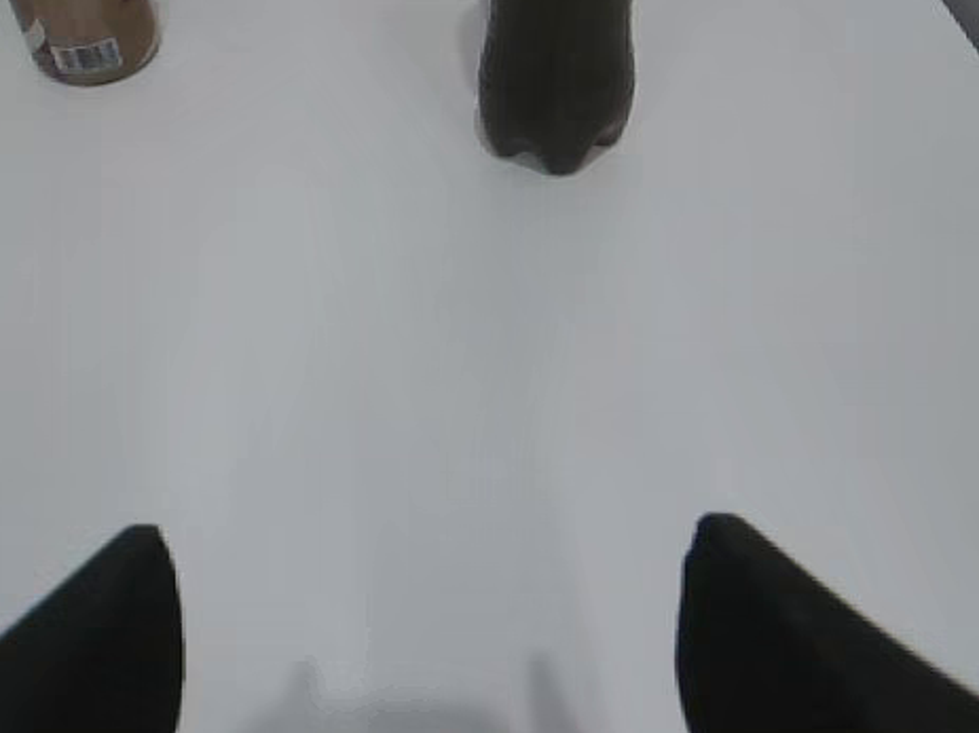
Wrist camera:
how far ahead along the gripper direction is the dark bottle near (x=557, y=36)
10 in along the approach axis.
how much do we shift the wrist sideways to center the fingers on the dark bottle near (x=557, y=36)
About 2 in to the right.
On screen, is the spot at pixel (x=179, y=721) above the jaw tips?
No.
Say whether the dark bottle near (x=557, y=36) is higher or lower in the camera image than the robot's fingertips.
The dark bottle near (x=557, y=36) is higher in the camera image.
